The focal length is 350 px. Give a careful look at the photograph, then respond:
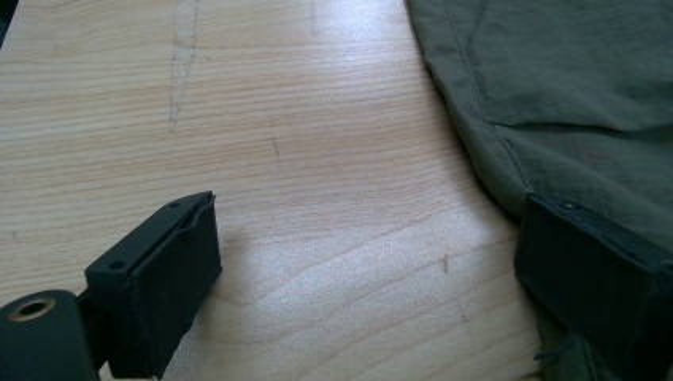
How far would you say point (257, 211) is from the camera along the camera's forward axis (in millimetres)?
108

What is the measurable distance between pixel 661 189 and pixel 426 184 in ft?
0.203

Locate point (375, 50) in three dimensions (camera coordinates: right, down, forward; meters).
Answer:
(0.016, -0.058, 0.142)

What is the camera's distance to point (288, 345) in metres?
0.090

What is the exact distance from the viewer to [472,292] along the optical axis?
96 mm

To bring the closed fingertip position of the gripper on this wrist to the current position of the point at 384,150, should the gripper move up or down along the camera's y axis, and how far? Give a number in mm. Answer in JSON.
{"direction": "up", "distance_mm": 22}

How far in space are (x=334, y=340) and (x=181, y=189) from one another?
0.067 m

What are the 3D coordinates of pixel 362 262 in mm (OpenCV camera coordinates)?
(8, 21, 100)

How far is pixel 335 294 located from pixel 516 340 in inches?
1.95

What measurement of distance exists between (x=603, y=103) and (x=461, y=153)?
0.172 feet

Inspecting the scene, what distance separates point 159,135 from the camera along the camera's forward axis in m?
0.122

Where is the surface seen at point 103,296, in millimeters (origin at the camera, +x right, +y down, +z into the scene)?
(-39, 18, 58)

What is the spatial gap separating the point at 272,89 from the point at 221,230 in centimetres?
5.8

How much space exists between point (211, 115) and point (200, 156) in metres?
0.018

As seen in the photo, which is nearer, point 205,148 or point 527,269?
point 527,269

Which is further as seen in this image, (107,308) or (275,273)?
(275,273)

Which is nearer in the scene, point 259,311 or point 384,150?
point 259,311

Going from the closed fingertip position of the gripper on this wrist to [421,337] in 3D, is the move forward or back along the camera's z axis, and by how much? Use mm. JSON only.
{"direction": "back", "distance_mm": 23}

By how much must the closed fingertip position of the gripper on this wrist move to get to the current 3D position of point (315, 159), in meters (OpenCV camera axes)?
(-0.017, -0.018, 0.004)

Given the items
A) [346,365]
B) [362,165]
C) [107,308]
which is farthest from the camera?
[362,165]

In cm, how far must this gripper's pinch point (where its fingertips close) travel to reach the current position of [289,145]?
3.5

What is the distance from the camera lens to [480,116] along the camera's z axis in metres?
0.119

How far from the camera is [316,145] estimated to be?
0.120m

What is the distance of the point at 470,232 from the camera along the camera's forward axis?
0.344ft

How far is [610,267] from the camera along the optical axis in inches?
2.50

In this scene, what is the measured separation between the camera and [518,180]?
0.307 ft

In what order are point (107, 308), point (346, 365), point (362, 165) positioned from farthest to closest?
1. point (362, 165)
2. point (346, 365)
3. point (107, 308)
